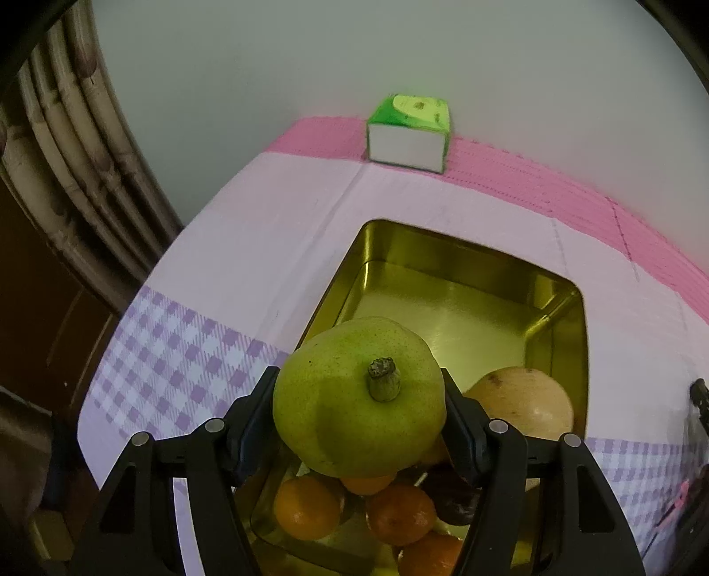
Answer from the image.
What's the as-the-crow-flies distance from the gold tin seen at (465, 250) to the dark fruit seen at (451, 493)? I need it in meters. Answer in JSON.

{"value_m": 0.157}

Checking: how far is the tan pear seen at (527, 401) from pixel (461, 165)? I need it in meters. Answer in JSON.

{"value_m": 0.318}

Which one is less deep in the scene, the dark fruit seen at (451, 493) or the tan pear seen at (527, 401)? Answer in JSON.

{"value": "tan pear"}

Camera-wise, the green pear seen at (349, 412) or the green tissue pack seen at (409, 132), which is closer? Answer in JSON.

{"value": "green pear"}

What's the front-to-back distance from the gold tin seen at (465, 250) to pixel (461, 165), relative to the camera? I need it in meters. Answer in JSON.

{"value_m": 0.131}

How far off is pixel (423, 364) from whoever took this picture? I need it in meters. Answer in JSON.

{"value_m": 0.080}

Please tell me the depth of pixel (346, 497) as seen from the camera. I need it in meters. Answer in JSON.

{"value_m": 0.135}

What distance separates pixel (236, 136) from the green pear seen at (349, 412)? I need it in meters. Answer in JSON.

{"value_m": 0.631}

